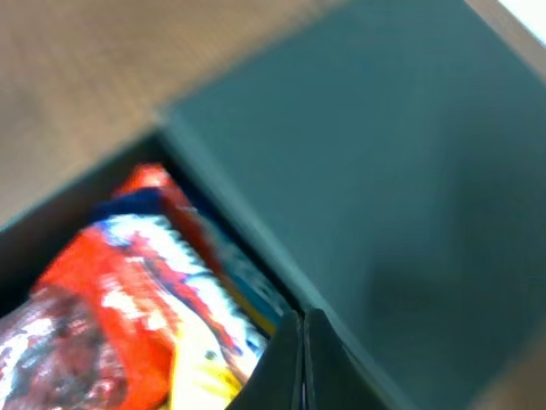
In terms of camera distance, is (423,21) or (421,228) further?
(423,21)

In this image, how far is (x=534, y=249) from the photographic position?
0.172 metres

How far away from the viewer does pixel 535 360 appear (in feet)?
0.780

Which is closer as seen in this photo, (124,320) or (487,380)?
(487,380)

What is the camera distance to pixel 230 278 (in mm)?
202

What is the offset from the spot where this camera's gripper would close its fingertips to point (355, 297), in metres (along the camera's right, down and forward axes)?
(0.031, 0.007, 0.069)

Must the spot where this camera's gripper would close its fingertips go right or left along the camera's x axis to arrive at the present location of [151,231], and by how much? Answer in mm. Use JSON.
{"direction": "left", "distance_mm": 63}

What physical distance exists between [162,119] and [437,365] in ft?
0.558

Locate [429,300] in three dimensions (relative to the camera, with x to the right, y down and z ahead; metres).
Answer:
(0.072, 0.044, 0.165)

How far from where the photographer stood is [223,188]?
174 millimetres

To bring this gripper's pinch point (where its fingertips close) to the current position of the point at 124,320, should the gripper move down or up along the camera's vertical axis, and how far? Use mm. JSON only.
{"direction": "down", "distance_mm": 22}

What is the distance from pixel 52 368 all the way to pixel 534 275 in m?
0.230

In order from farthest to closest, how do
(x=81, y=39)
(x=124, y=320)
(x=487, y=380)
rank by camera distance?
(x=81, y=39) → (x=124, y=320) → (x=487, y=380)

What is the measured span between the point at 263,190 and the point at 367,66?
0.088 metres

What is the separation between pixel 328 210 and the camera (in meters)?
0.172

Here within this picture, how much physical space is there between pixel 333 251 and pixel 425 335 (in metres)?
0.056

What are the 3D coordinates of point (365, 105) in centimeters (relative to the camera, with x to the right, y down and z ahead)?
(4.8, -5.1, 18.6)

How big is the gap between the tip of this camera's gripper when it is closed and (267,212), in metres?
0.083

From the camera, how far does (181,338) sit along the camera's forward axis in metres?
0.186

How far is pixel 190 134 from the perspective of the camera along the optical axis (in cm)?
17.9

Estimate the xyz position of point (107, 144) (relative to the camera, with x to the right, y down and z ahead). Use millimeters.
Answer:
(-115, -43, 264)

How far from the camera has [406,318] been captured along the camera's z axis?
0.162 m

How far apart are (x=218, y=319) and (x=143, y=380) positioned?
0.053 meters

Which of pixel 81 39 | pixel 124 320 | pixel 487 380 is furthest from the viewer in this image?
pixel 81 39

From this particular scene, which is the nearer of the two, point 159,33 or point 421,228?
point 421,228

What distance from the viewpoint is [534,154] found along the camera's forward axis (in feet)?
0.601

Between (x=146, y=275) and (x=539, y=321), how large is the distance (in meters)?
0.190
